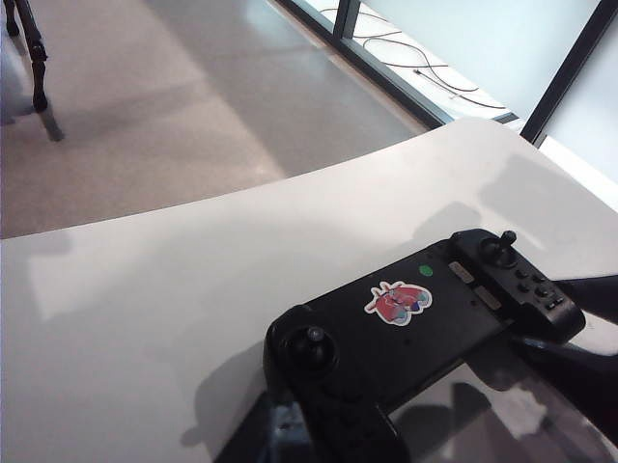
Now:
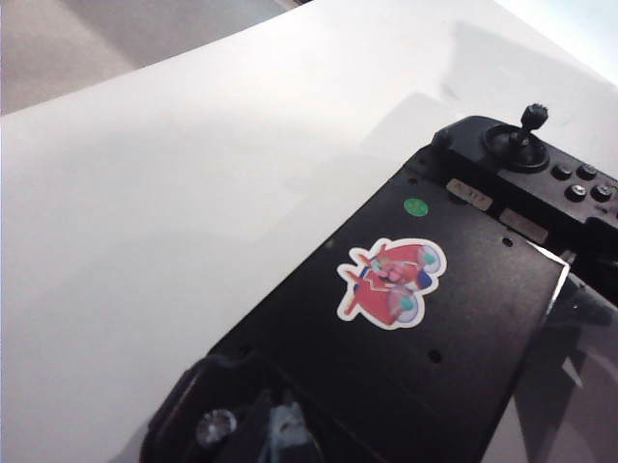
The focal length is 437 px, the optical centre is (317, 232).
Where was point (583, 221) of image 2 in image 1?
[521, 303]
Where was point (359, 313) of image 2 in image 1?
[375, 312]
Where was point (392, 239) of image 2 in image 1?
[406, 283]
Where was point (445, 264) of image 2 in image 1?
[430, 303]
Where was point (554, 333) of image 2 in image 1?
[506, 371]
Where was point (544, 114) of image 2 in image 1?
[513, 237]
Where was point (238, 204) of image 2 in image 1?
[330, 251]
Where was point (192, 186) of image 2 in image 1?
[309, 237]
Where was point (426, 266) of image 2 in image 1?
[419, 301]
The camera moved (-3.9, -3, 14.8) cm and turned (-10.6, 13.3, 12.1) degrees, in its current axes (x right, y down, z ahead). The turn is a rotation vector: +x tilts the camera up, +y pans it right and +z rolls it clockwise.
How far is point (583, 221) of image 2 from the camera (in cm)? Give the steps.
In image 1: (521, 303)
Lens distortion: small
With the camera's turn undone = (521, 303) rotated by (10.6, -13.3, -12.1) degrees = (409, 189)
Shift in x = 409 - 583 = -174 px
Pixels from centre = 409 - 317 = 92 px
Depth = (focal length · move right - pixels from centre · move ahead) / shift = (437 · (-3.9) - 92 · 14.8) / (-174) = (-1704.3 - 1361.6) / (-174) = -3065.9 / (-174) = 17.6 cm
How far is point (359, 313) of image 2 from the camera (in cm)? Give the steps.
In image 1: (375, 312)
Lens distortion: small
With the camera's turn undone = (375, 312) rotated by (10.6, -13.3, -12.1) degrees = (280, 227)
Shift in y = 227 - 313 = -86 px
Pixels from centre = 227 - 232 = -5 px
Depth = (focal length · move down - pixels from centre · move ahead) / shift = (437 · (-3) - (-5) · 14.8) / (-86) = (-1311 - (-74)) / (-86) = -1237 / (-86) = 14.4 cm
